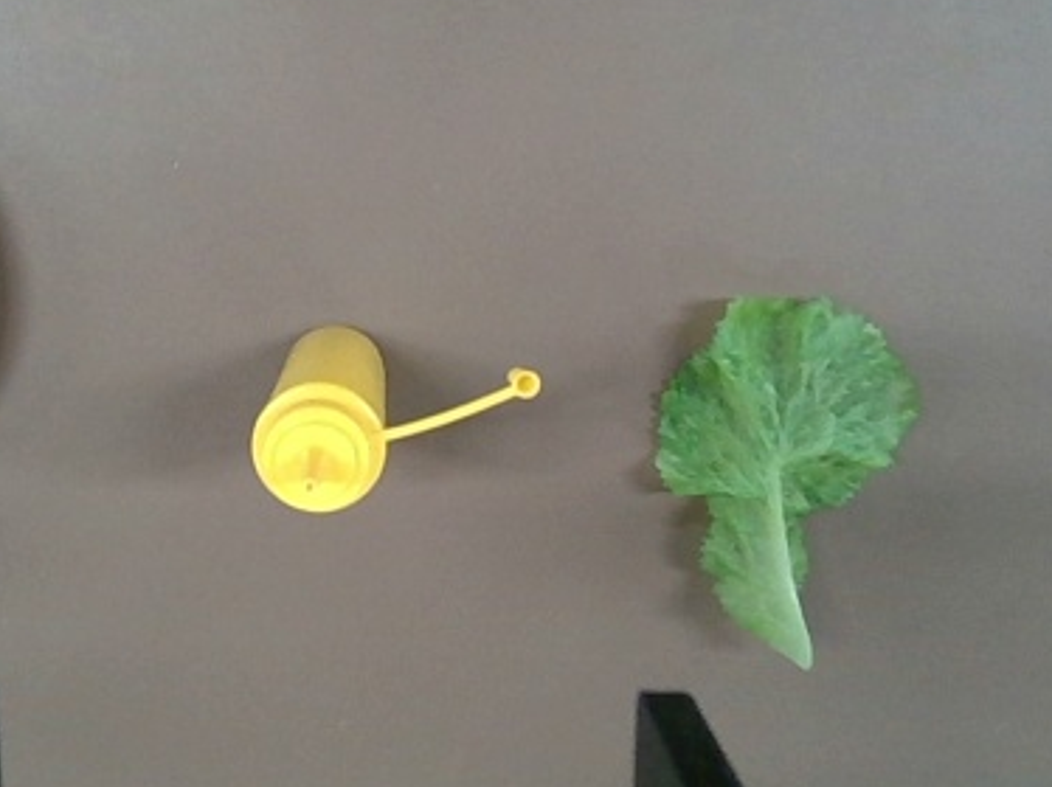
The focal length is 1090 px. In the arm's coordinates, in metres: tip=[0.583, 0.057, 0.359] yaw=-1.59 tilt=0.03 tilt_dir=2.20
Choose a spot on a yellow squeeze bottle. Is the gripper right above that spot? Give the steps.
Yellow squeeze bottle: pixel (319, 434)
Spot straight below the gripper: (387, 343)
Error right in the picture ~ -0.020 m
Error up in the picture ~ -0.008 m
Picture right, in the arm's axes = (cos(yaw), sin(yaw)) = (cos(-1.59), sin(-1.59)) = (-0.019, -1.000)
Picture up, in the arm's axes = (-sin(yaw), cos(yaw)) = (1.000, -0.019)
Move = error right * picture right + error up * picture up = -0.020 * (-0.019, -1.000) + (-0.008) * (1.000, -0.019) = (-0.008, 0.020) m
Goal = tip + move = (0.583, 0.057) + (-0.008, 0.020) = (0.575, 0.077) m
Length of the move = sqrt((-0.008)**2 + 0.020**2) = 0.022 m
Lined up (within 0.02 m)? 0.022 >= 0.02, so no
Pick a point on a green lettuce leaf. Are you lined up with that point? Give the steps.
Green lettuce leaf: pixel (794, 406)
Spot straight below the gripper: (387, 343)
Error right in the picture ~ 0.189 m
Error up in the picture ~ -0.029 m
Picture right, in the arm's axes = (cos(yaw), sin(yaw)) = (cos(-1.59), sin(-1.59)) = (-0.019, -1.000)
Picture up, in the arm's axes = (-sin(yaw), cos(yaw)) = (1.000, -0.019)
Move = error right * picture right + error up * picture up = 0.189 * (-0.019, -1.000) + (-0.029) * (1.000, -0.019) = (-0.033, -0.188) m
Goal = tip + move = (0.583, 0.057) + (-0.033, -0.188) = (0.550, -0.131) m
Length of the move = sqrt((-0.033)**2 + (-0.188)**2) = 0.191 m
Lined up (within 0.02 m)? 0.191 >= 0.02, so no
